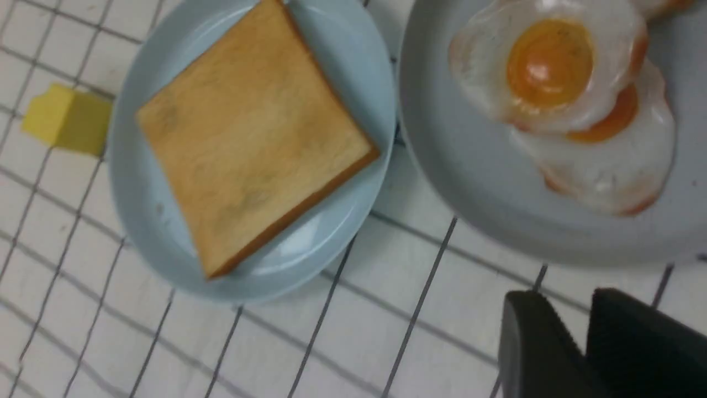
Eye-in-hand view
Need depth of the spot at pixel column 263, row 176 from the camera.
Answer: Looking through the camera, the spot at pixel column 263, row 176 is about 0.29 metres away.
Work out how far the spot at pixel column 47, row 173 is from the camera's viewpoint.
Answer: The camera sees the spot at pixel column 47, row 173 at a depth of 0.37 metres.
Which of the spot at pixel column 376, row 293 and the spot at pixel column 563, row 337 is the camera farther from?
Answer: Between the spot at pixel column 376, row 293 and the spot at pixel column 563, row 337, the one lying at greater depth is the spot at pixel column 376, row 293.
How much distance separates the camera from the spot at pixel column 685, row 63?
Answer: The estimated depth of the spot at pixel column 685, row 63 from the camera is 0.24 metres.
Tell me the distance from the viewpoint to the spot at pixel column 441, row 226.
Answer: Seen from the camera, the spot at pixel column 441, row 226 lies at a depth of 0.27 metres.
